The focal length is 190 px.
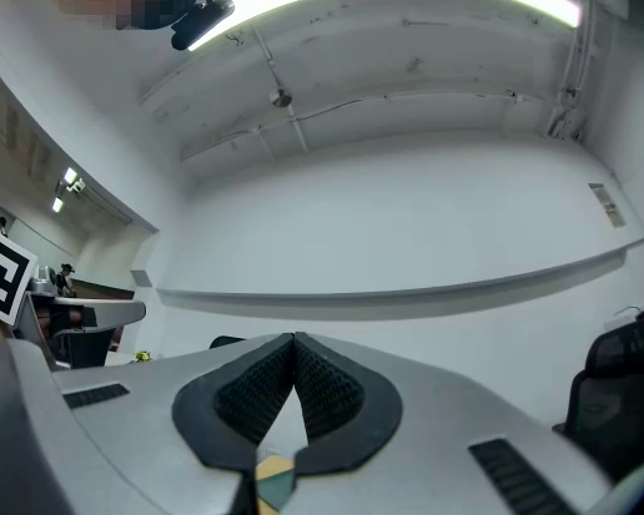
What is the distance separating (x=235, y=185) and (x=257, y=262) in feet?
4.123

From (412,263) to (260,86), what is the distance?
2.252m

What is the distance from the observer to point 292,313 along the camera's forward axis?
137.9cm

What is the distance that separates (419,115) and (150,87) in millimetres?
3088

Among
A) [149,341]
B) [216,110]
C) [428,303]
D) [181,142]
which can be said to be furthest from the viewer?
[181,142]

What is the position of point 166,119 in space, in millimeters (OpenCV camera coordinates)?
(-2022, -1836, 1586)

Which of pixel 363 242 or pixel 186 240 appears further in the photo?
pixel 186 240

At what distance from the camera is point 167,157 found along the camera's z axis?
1803mm

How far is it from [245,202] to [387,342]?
1.828 meters

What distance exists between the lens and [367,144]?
1845 mm

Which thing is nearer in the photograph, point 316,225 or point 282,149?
point 316,225

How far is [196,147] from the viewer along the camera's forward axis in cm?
196.3

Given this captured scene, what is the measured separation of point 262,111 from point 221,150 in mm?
723

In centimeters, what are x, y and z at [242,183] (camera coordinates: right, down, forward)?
(-95.4, -89.6, 204.4)

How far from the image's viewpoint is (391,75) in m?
1.396

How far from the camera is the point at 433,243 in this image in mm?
1211

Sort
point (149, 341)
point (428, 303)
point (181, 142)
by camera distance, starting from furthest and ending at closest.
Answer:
point (181, 142)
point (149, 341)
point (428, 303)

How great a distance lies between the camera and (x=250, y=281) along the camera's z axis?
1.398 meters

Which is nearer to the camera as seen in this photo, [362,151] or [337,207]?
[337,207]

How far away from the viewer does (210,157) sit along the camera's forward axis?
2.025 m

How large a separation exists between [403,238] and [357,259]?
0.357 metres

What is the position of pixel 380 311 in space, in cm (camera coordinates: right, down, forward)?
(39.5, 36.4, 125.8)

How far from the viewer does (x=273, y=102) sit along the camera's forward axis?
1274 mm
